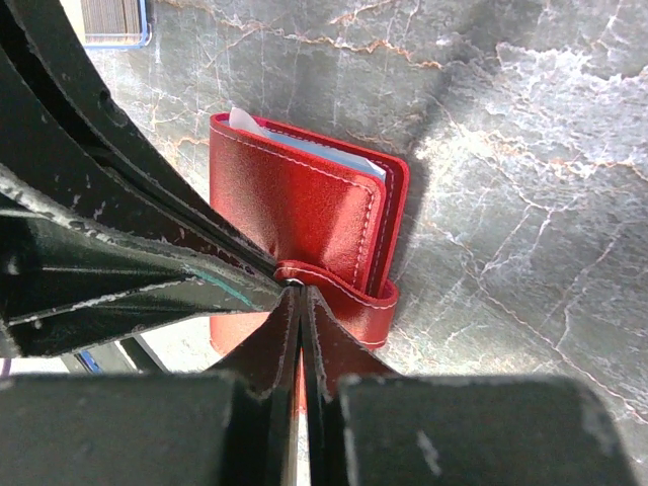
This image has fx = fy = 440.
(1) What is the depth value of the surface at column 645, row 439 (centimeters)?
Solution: About 11.7 centimeters.
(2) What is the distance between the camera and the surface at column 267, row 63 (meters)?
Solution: Around 0.152 meters.
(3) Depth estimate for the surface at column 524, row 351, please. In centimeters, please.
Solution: Estimated at 12.9 centimeters.
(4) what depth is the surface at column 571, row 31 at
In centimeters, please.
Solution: Depth: 9.9 centimeters.
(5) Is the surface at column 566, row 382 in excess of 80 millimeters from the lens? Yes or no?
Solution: no
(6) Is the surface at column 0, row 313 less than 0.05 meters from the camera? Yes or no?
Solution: no
